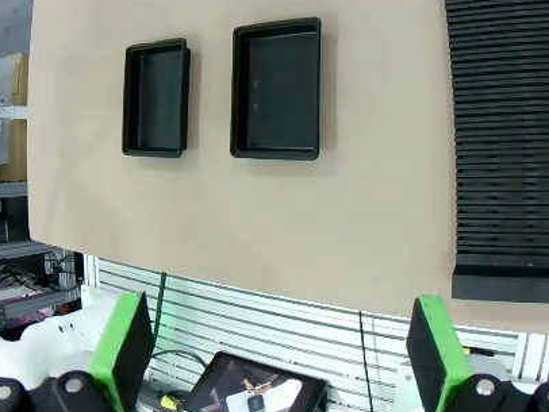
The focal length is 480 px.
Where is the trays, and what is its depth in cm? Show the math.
Position in the image: (156, 96)
Edge pixels: (153, 155), (158, 42)
Apparent size = √((158 - 153)² + (155 - 42)²) = 113 px
Actual size ≈ 19.0 cm
Distance from the camera = focal length × actual size / apparent size = 480 × 19.0 / 113 = 80.7 cm
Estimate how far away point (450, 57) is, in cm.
53.3
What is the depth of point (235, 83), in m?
0.687
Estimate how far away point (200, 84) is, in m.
0.753
